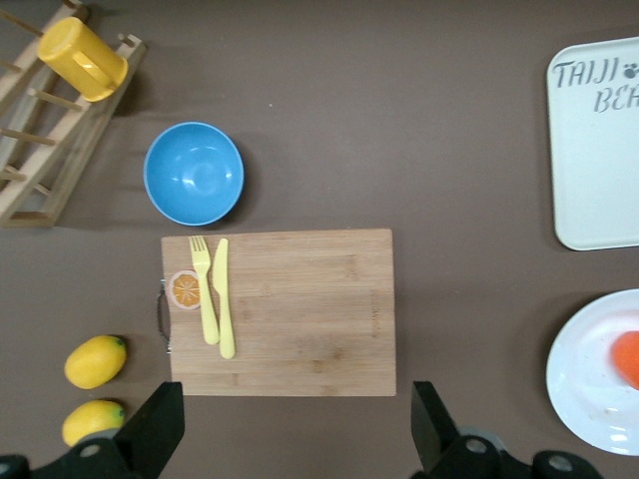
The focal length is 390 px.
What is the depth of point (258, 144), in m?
0.549
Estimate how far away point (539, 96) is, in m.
0.511
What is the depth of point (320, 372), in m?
0.552
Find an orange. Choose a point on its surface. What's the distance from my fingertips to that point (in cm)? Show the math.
Where the fingertips would meet: pixel (298, 390), depth ~ 16.4 cm
Orange: pixel (624, 351), depth ~ 50.4 cm
Forward = object depth - fingertip depth = 50.4 - 16.4 = 34.0 cm
Right of the fingertips ~ 40.7 cm
Down from the fingertips ~ 8.0 cm
Distance = sqrt(forward**2 + right**2 + down**2) = sqrt(34.0**2 + 40.7**2 + 8.0**2) = 53.6 cm
